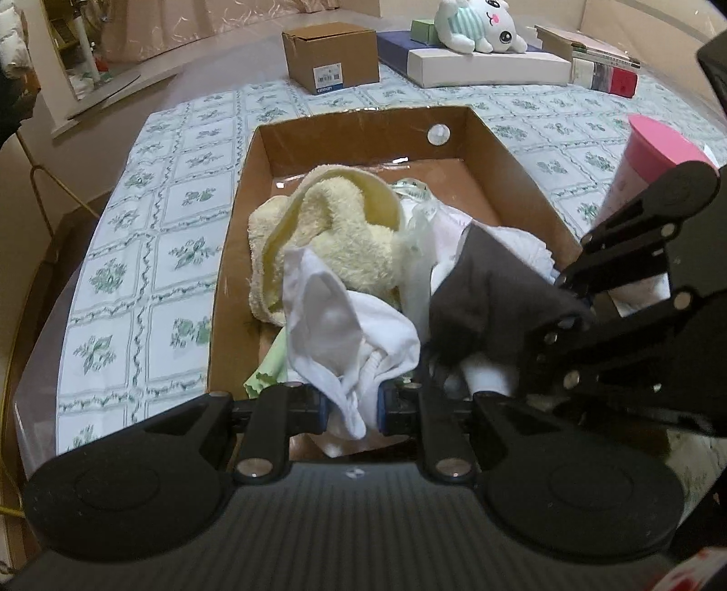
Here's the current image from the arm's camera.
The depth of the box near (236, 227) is 0.210 m.
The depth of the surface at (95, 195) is 1.216 m.
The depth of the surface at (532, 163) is 0.342 m.
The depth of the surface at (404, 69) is 0.521 m.
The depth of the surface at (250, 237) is 0.213 m.
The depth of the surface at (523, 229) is 0.239 m.
